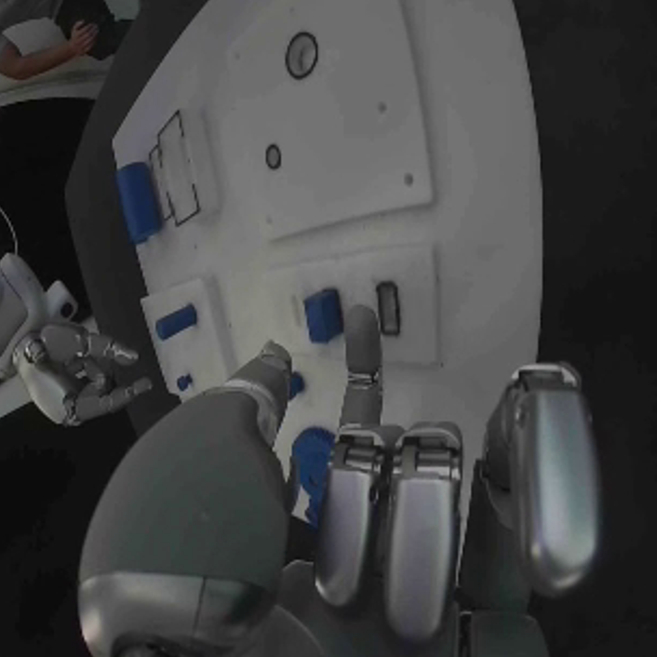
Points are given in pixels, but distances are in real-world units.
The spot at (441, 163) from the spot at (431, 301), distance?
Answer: 2.1 inches
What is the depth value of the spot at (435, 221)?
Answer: 5.2 inches
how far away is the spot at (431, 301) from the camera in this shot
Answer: 5.4 inches
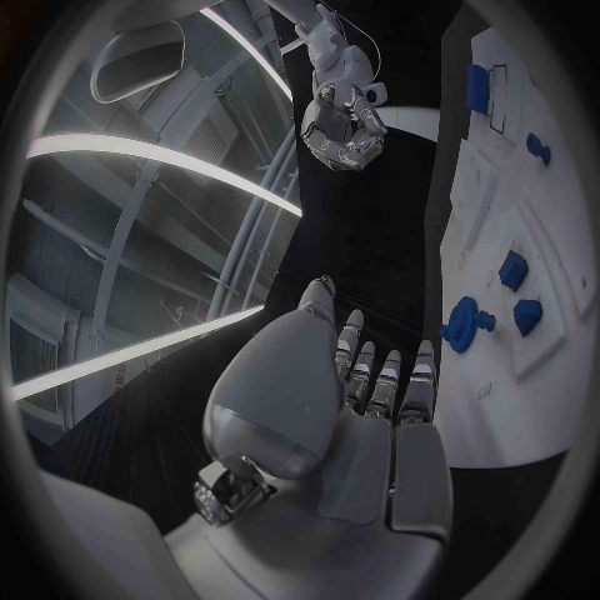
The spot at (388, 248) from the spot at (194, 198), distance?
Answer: 87.5 inches
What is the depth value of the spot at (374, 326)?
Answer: 44.0 inches
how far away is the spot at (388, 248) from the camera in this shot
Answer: 47.1 inches
